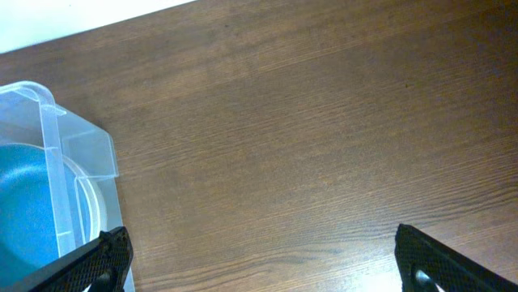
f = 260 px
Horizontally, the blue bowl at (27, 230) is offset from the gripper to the left.
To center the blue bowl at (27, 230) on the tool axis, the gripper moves 300 mm left and 171 mm down.
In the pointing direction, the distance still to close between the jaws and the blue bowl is 188 mm.
